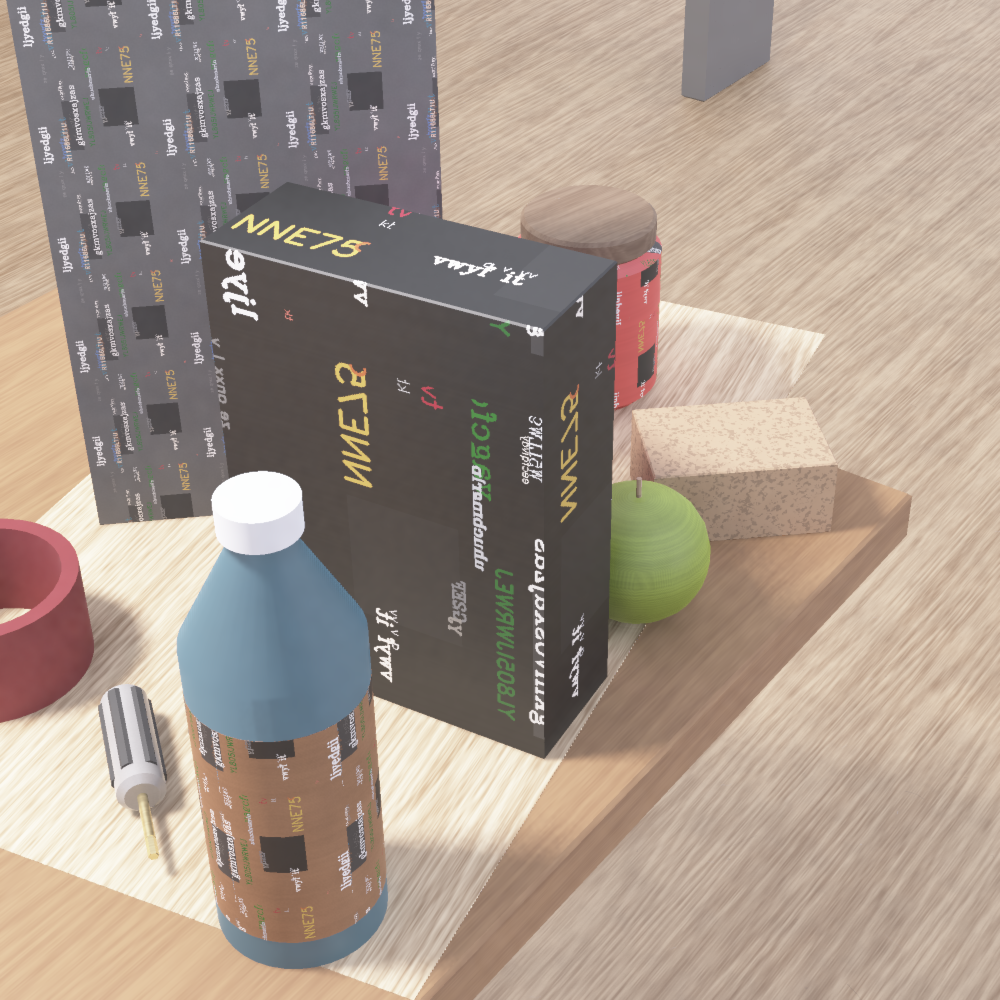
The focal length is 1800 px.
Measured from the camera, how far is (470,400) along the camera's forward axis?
693 millimetres

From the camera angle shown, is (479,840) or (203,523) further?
(203,523)

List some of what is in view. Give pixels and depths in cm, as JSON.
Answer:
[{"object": "box", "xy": [433, 441], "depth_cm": 71.4}]

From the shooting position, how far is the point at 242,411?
2.493 ft

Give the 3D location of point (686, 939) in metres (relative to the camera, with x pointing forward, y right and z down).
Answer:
(1.587, 0.164, 0.387)

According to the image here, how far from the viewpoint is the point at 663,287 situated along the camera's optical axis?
8.386 feet

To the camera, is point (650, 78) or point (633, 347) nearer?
point (633, 347)

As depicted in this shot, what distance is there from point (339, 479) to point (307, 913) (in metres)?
0.181

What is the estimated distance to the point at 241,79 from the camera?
0.800 metres

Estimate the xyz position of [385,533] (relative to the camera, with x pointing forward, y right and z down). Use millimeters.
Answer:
(756, -48, 14)

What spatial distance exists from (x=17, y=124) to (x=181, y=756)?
248.6cm

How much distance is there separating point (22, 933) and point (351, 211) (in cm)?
31.6

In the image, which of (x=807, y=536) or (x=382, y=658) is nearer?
(x=382, y=658)

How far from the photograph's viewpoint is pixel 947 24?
3368 millimetres

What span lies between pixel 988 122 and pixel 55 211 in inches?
96.63

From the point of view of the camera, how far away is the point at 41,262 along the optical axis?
2.647m

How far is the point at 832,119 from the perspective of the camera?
302.2 centimetres

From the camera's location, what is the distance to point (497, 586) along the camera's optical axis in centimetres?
73.9
